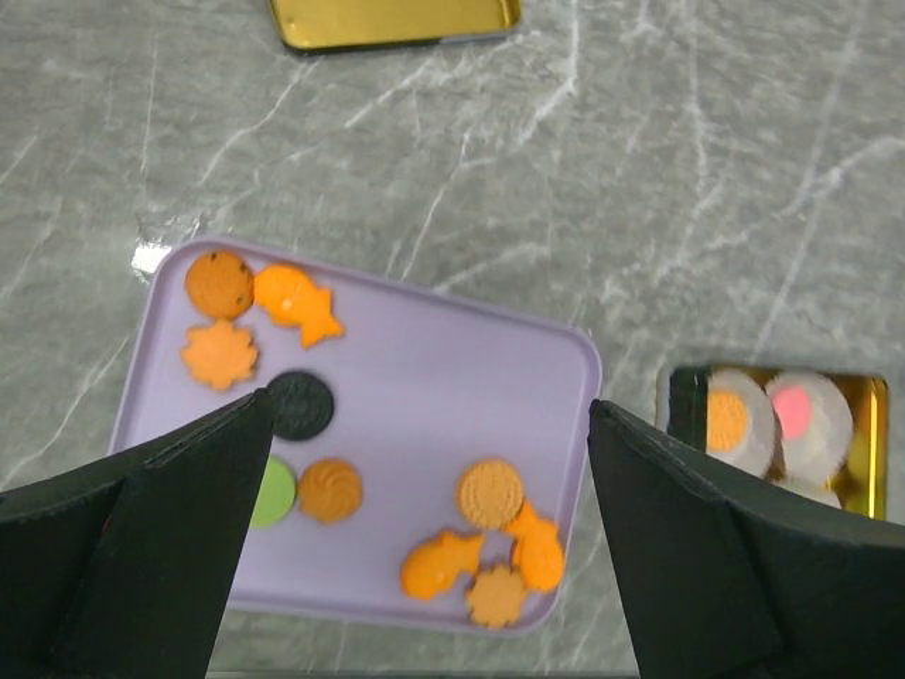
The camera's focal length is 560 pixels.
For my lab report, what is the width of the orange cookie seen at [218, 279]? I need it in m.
0.043 m.
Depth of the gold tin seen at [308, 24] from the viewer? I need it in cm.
36.9 cm.
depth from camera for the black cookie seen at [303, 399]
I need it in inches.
13.7 in.
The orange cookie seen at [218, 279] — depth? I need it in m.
0.342 m.
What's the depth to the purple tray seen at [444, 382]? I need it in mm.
386 mm.
